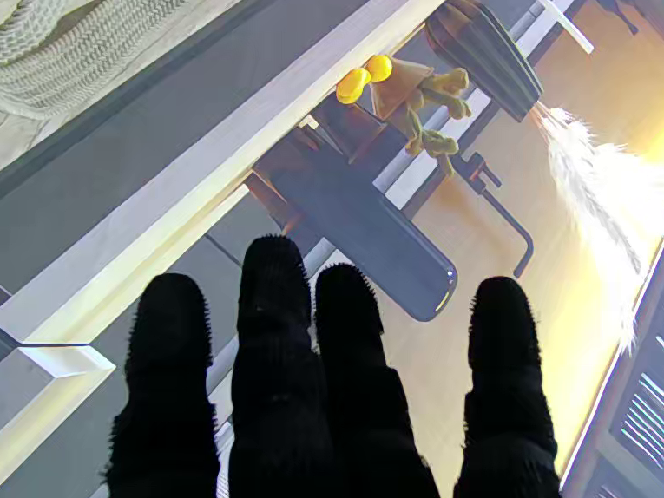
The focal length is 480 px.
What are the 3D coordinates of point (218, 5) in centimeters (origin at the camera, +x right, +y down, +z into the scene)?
(-11.5, -24.9, 50.2)

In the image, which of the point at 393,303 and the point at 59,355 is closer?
the point at 59,355

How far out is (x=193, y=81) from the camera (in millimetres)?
505

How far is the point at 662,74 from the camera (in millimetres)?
790

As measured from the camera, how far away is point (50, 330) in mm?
409

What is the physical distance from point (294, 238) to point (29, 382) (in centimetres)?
25.5

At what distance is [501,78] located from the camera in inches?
25.41

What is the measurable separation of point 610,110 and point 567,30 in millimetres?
143

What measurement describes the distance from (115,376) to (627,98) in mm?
819

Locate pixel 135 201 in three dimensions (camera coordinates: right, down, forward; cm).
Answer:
(-18.0, -4.3, 45.6)

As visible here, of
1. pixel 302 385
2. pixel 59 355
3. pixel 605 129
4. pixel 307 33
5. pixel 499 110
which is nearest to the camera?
pixel 302 385

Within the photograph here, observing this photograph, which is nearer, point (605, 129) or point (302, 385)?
point (302, 385)

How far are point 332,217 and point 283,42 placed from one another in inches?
8.31

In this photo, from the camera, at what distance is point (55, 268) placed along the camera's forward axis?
0.422 metres

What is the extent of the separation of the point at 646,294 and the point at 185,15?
68.5 centimetres

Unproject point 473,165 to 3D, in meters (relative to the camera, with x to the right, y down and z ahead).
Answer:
(0.181, -0.106, 0.591)

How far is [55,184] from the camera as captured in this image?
0.440 metres

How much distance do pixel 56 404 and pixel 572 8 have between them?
2.849 ft

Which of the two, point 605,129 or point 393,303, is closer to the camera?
point 393,303

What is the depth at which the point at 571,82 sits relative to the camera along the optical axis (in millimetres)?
699

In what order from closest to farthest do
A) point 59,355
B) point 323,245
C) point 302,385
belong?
point 302,385
point 59,355
point 323,245

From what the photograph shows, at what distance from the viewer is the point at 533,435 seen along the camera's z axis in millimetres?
99

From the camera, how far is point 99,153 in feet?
1.503
